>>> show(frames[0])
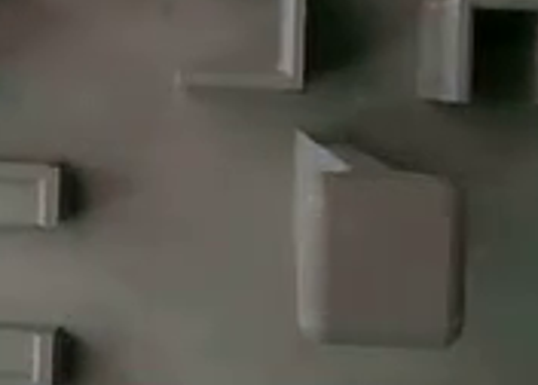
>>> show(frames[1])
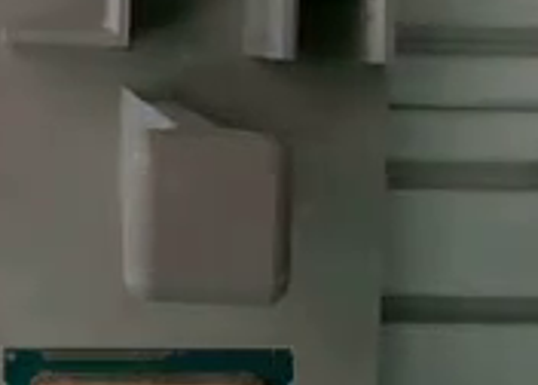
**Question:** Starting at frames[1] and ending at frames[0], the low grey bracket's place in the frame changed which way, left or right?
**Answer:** right

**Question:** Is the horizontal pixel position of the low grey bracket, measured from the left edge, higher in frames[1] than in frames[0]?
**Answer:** no

